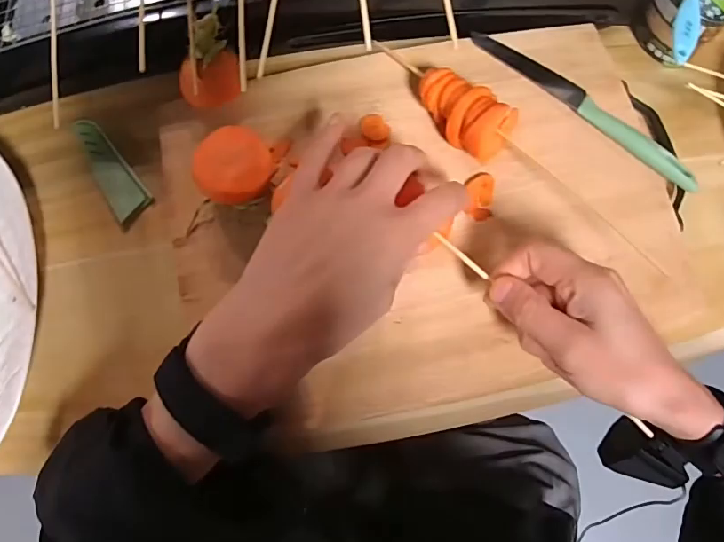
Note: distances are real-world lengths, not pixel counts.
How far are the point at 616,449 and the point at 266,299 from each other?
0.23 m

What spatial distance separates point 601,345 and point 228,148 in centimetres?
23.8

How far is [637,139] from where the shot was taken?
1.123ft

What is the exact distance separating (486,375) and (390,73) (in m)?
0.21

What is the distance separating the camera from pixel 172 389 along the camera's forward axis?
0.793ft

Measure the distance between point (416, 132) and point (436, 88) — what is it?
36 millimetres

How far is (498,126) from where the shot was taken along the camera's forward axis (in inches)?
12.80

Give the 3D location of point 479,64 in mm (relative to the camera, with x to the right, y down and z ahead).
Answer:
(84, -146, 363)

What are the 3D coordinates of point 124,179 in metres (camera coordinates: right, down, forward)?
(-0.169, -0.063, 0.360)

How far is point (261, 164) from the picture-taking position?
0.32m

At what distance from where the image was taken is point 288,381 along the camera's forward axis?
0.24 meters

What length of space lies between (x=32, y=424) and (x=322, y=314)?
0.822 feet

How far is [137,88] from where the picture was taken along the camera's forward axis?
38.2cm

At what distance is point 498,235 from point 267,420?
0.18 m

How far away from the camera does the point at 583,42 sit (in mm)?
367

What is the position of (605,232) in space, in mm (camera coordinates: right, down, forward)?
(162, -24, 339)

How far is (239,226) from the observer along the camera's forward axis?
338 mm

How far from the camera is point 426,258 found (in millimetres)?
335
